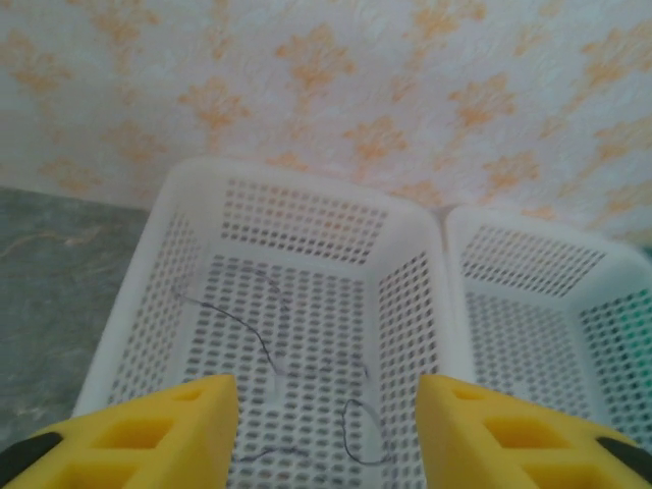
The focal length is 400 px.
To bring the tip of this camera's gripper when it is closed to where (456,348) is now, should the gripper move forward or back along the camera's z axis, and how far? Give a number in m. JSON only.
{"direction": "forward", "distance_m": 0.235}

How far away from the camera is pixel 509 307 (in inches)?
19.53

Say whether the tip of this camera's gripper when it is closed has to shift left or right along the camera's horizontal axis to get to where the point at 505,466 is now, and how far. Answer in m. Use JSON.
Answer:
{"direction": "right", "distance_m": 0.025}

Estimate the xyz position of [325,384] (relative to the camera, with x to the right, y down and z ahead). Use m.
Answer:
(0.004, 0.135, 0.387)

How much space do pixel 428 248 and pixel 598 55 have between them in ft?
0.65

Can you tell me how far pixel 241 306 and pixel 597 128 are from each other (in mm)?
366

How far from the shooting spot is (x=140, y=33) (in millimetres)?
285

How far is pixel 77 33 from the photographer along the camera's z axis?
286 mm

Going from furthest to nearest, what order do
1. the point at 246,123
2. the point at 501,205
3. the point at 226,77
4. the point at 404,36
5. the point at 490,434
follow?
the point at 501,205 → the point at 246,123 → the point at 226,77 → the point at 404,36 → the point at 490,434

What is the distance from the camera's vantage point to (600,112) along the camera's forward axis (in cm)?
33.2

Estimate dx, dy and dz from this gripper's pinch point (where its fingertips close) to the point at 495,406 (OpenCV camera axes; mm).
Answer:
(31, -5, -20)

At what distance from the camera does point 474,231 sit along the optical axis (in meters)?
0.44

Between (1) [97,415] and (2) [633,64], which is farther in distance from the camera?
(2) [633,64]

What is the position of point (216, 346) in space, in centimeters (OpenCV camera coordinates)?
(-9.9, 9.6, 38.0)

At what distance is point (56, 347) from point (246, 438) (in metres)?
0.19

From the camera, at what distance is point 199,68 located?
1.008ft

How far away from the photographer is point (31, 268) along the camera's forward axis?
38.3cm

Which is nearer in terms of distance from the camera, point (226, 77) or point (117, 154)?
point (226, 77)

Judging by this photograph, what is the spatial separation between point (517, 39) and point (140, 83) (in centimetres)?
28.7

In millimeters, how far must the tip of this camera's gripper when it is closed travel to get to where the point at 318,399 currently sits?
306

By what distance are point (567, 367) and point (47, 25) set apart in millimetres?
600

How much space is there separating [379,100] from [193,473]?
312mm

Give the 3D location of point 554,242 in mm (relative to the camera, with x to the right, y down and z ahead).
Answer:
(266, -3, 453)

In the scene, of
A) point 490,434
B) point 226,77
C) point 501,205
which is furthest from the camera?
point 501,205

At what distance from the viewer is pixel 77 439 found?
64 mm

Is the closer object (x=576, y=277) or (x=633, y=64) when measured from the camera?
(x=633, y=64)

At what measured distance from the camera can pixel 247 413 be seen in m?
0.36
